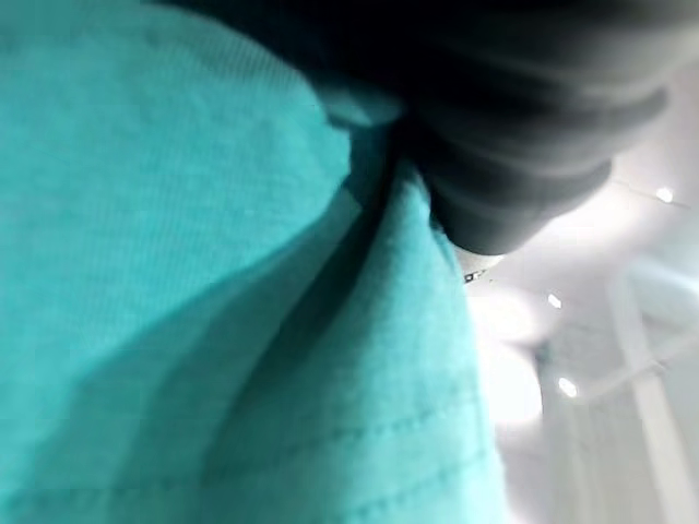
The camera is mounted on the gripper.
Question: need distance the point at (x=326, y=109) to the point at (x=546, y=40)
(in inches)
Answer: 2.0

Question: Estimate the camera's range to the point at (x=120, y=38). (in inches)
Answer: 2.9

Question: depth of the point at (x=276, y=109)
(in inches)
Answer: 2.8

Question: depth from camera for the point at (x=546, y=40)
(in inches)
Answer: 2.9

